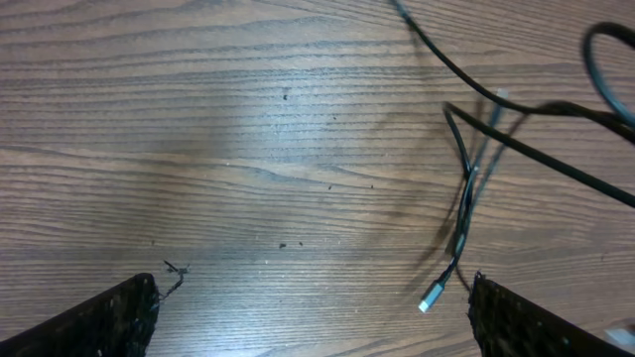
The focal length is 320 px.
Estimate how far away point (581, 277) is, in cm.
36.4
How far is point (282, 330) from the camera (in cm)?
28.2
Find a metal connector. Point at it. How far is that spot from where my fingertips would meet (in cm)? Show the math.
Where the fingertips would meet: pixel (315, 293), depth ≈ 9.5 cm
Metal connector: pixel (435, 291), depth ≈ 31.6 cm
Forward = object depth - fingertip depth = 31.6 - 9.5 = 22.1 cm
Right of the fingertips ≈ 11.6 cm
Down from the fingertips ≈ 7.7 cm
Distance = sqrt(forward^2 + right^2 + down^2) = sqrt(22.1^2 + 11.6^2 + 7.7^2) = 26.1 cm
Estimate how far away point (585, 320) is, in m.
0.374
